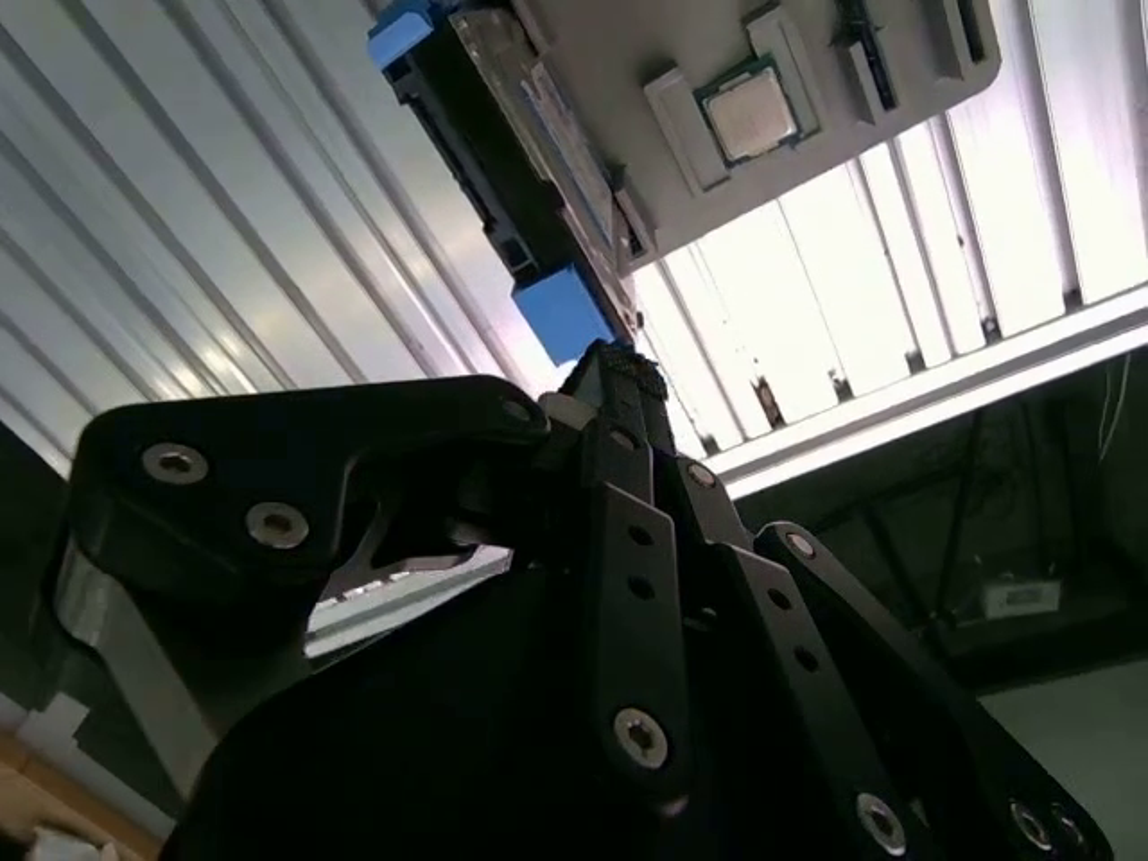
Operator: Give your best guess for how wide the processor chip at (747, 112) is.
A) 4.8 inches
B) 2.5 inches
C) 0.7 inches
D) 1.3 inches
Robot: D
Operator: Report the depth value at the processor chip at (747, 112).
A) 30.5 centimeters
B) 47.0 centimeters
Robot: A
